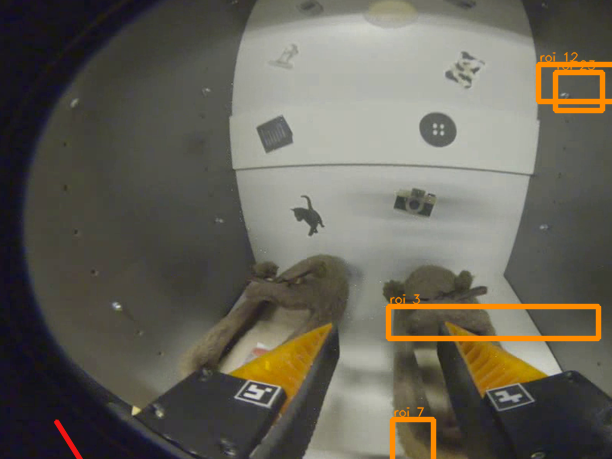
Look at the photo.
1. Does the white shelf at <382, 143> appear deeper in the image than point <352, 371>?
Yes
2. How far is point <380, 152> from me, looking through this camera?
The distance from the camera to point <380, 152> is 22.8 cm.
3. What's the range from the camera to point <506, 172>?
Along the camera's viewing axis, point <506, 172> is 19.2 cm out.
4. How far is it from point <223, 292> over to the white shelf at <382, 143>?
The segment joining point <223, 292> and the white shelf at <382, 143> has a length of 25.1 cm.
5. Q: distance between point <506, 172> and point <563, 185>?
The segment joining point <506, 172> and point <563, 185> has a length of 7.1 cm.
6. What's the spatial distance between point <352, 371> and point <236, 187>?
The real-world distance between point <352, 371> and point <236, 187> is approximately 24.9 cm.
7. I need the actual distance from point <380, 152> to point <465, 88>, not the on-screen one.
The direct distance between point <380, 152> and point <465, 88> works out to 12.3 cm.
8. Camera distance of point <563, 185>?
Point <563, 185> sits 12.8 cm from the camera.
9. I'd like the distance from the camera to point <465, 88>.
The estimated depth of point <465, 88> from the camera is 17.2 cm.
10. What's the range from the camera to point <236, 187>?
The estimated depth of point <236, 187> from the camera is 29.0 cm.
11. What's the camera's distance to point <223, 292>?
Point <223, 292> lies at roughly 27.0 cm from the camera.
